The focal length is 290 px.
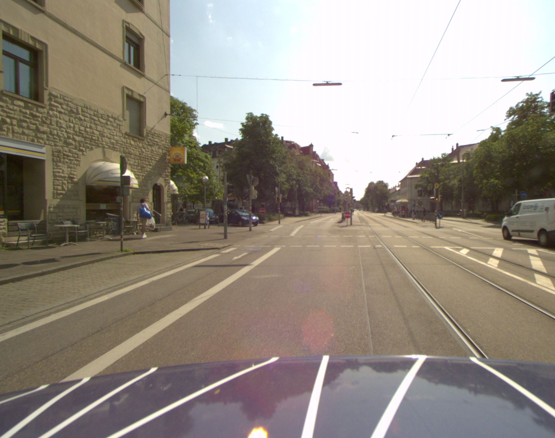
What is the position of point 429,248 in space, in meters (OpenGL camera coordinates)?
(6.39, -1.24, -11.01)

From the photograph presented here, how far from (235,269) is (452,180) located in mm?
57932

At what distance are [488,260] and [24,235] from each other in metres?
15.6

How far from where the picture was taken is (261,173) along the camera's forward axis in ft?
116

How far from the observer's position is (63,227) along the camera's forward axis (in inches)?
484

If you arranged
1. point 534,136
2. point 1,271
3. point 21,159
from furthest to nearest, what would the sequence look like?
point 534,136 > point 21,159 > point 1,271

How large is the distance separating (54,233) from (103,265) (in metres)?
4.65

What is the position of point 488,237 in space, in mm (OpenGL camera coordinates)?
(12291, -1099, -14778)

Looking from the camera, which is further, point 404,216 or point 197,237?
point 404,216

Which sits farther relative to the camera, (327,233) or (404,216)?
(404,216)

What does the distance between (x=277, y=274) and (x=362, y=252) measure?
4483 millimetres

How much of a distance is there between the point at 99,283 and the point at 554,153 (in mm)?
34353

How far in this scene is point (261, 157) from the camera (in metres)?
34.2

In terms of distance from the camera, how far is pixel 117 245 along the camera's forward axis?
42.3 feet

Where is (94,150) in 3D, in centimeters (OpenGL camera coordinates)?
(-775, 302, -1413)

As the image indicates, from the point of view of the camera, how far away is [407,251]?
10.4m

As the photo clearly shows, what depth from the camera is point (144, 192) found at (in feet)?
56.1

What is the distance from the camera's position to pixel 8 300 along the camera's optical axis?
651cm

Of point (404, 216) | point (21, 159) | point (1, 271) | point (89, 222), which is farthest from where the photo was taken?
point (404, 216)

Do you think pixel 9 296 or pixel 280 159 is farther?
pixel 280 159

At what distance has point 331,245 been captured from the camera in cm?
1312

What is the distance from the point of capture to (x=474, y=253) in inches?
371

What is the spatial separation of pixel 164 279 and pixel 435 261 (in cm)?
774
